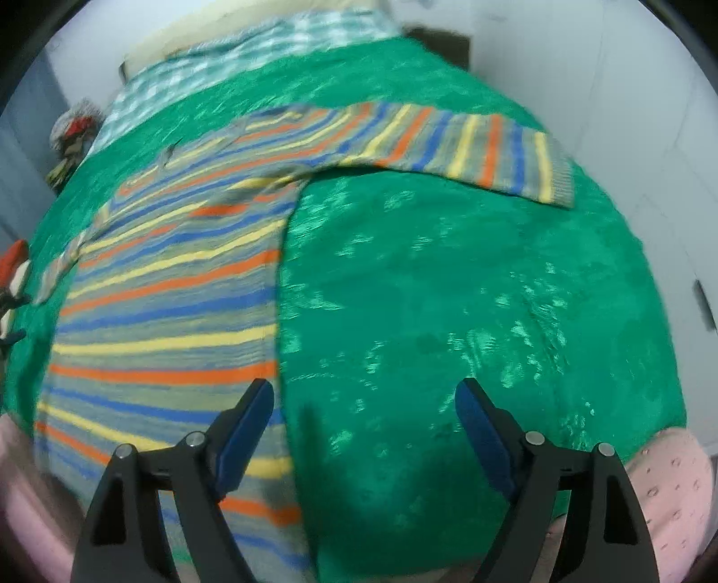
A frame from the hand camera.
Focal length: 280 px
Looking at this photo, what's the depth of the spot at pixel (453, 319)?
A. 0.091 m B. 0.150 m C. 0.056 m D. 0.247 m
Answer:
B
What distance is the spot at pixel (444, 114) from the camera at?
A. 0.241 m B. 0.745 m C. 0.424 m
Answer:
A
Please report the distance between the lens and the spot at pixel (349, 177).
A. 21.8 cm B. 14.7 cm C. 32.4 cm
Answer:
A
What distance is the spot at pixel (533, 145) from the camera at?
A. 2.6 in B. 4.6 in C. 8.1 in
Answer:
C
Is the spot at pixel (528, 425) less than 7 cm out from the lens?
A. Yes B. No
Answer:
B
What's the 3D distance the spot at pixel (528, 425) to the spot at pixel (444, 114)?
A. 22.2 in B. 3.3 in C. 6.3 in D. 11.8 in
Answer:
D
